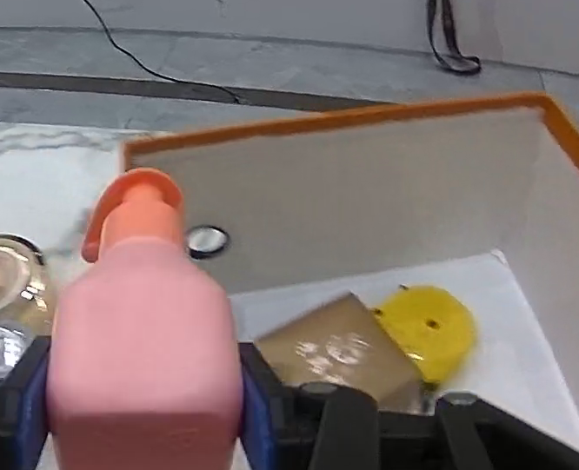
Q: The surface at column 43, row 41 farther than the surface at column 504, row 124 by? Give it in m. Return JSON.
A: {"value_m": 1.08}
Q: For this image, determine the depth of the surface at column 304, row 155. Give it in m. Return JSON.
A: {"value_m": 0.30}
Q: Tell me if the surface at column 336, row 192 is nearer to the camera than 0.45 metres. Return JSON.
A: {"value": true}
Q: Please tell me the depth of the surface at column 238, row 82 as seen from the camera. Give it in m. Return JSON.
A: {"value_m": 1.25}
Q: Distance between the surface at column 243, row 79 and the surface at column 318, row 2 please
Give it in m. Return JSON.
A: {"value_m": 0.23}
Q: What is the distance between the surface at column 43, row 41 and the surface at column 238, row 82, measured point to point? Give it in m. Return JSON.
A: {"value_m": 0.51}
Q: Estimate depth: the surface at column 318, row 2. Give it in m. Return JSON.
A: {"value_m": 1.28}
